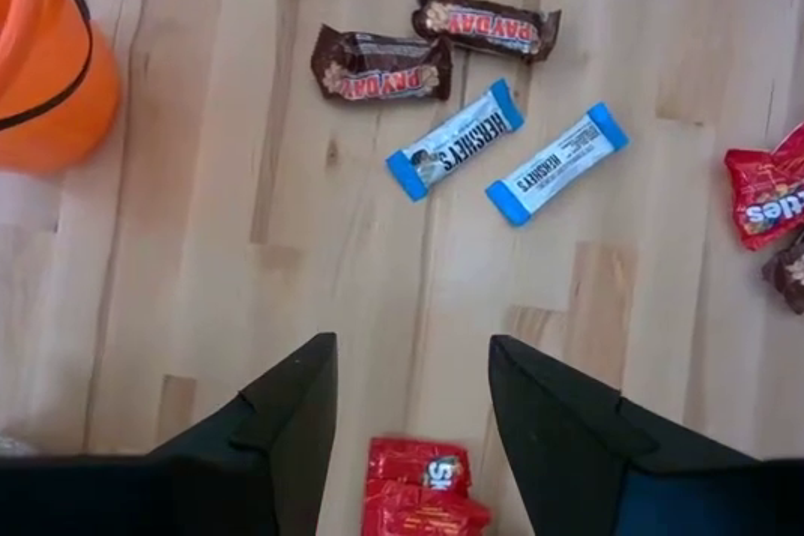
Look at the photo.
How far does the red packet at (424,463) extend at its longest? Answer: ~6.6 cm.
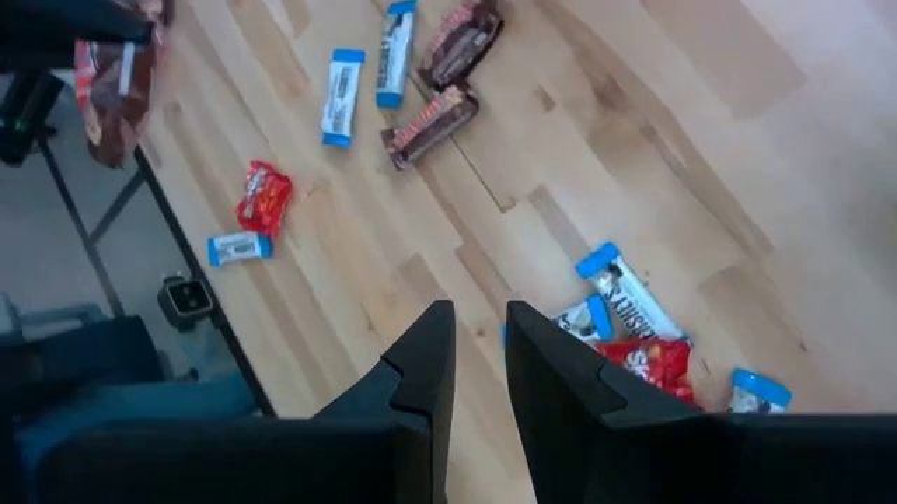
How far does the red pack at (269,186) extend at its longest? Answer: ~7.0 cm.
